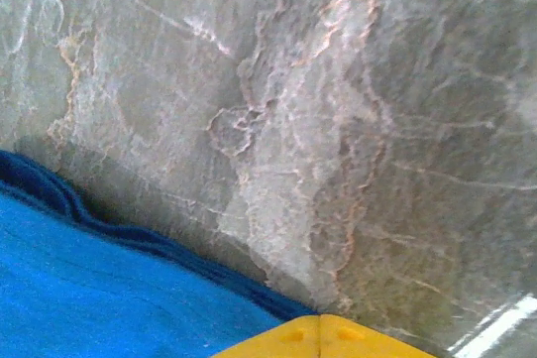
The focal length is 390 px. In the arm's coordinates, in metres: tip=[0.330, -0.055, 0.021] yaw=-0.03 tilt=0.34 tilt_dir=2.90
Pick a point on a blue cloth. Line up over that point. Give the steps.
Blue cloth: pixel (111, 307)
Spot straight below the gripper: (330, 318)
Error right in the image ≈ -0.062 m
Error up in the image ≈ -0.005 m, after correcting for the viewing angle (in raw pixels, the point is above the landing spot)
Image right, in the arm's axes = (cos(yaw), sin(yaw)) = (cos(-0.03), sin(-0.03)) = (1.000, -0.030)
Image up, in the arm's axes = (-sin(yaw), cos(yaw)) = (0.030, 1.000)
Move = error right · image right + error up · image up = -0.062 · (1.000, -0.030) + (-0.005) · (0.030, 1.000) = (-0.062, -0.003) m
New position = tip + move = (0.330, -0.055) + (-0.062, -0.003) = (0.268, -0.058) m
Distance to move = √((-0.062)² + (-0.003)²) = 0.062 m
Lined up before the move (within 0.02 m)? 0.062 ≥ 0.02, so no
